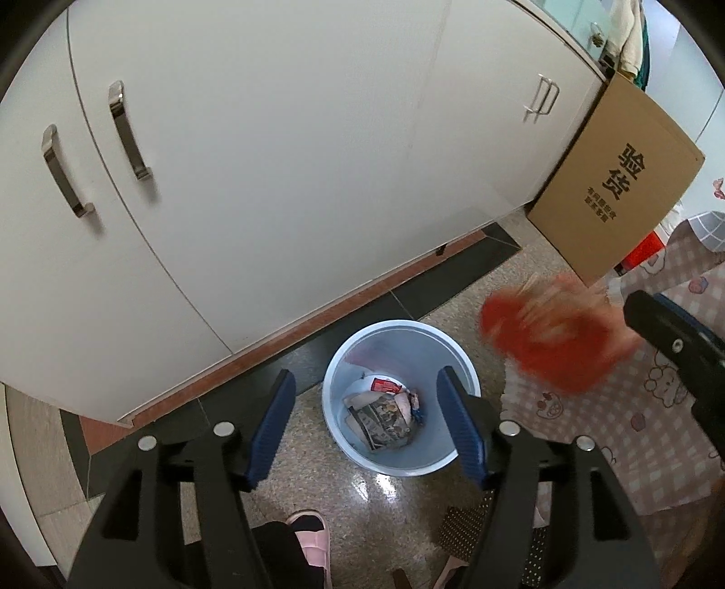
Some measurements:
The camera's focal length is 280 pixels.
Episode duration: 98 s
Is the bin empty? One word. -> No
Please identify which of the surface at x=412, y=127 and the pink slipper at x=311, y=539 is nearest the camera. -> the surface at x=412, y=127
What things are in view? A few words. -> Bin with trash, white cabinets, cardboard box, patterned cloth, gripper
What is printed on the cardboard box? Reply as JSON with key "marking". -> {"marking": "black Chinese characters"}
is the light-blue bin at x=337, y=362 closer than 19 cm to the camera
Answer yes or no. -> no
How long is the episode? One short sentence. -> The episode lasts 98 s.
